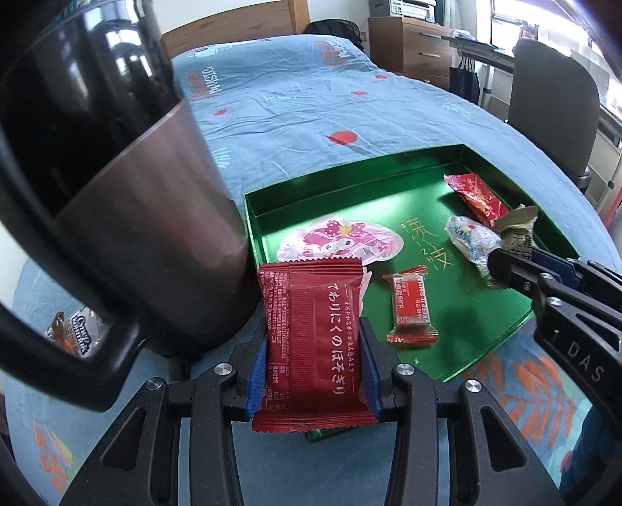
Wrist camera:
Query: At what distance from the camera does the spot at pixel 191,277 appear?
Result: Approx. 12.9 cm
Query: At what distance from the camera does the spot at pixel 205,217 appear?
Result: Approx. 12.7 cm
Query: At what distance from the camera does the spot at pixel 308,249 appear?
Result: Approx. 20.7 cm
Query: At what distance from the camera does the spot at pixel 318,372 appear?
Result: Approx. 9.5 cm
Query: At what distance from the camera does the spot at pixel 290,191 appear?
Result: Approx. 24.5 cm
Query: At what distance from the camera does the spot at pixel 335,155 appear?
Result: Approx. 30.3 cm
